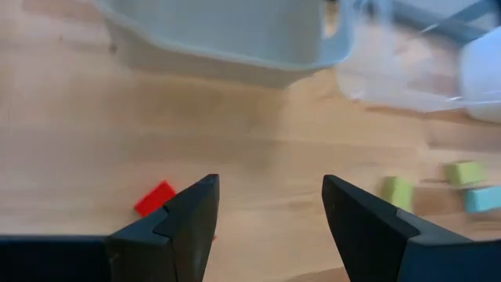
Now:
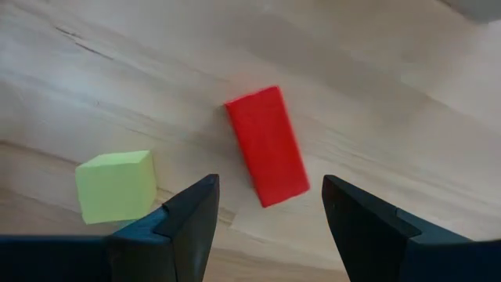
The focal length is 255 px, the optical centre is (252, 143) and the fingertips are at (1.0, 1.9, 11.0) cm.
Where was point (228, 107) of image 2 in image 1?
[136, 209]
